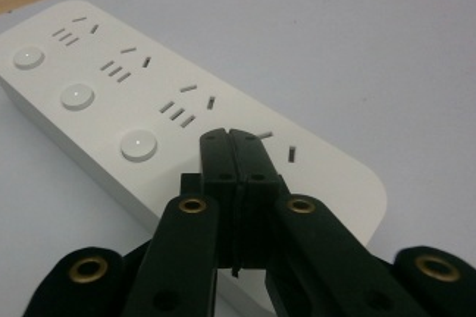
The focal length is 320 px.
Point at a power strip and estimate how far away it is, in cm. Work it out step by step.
Location: (125, 101)
Edge pixels: (134, 215), (216, 78)
Apparent span = √((216 - 134)² + (215 - 78)²) = 160 px
Physical span ≈ 7.5 cm
Depth = focal length · physical span / apparent span = 320 · 7.5 / 160 = 15.0 cm
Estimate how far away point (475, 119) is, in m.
0.173
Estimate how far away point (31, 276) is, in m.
0.138
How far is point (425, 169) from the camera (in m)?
0.158
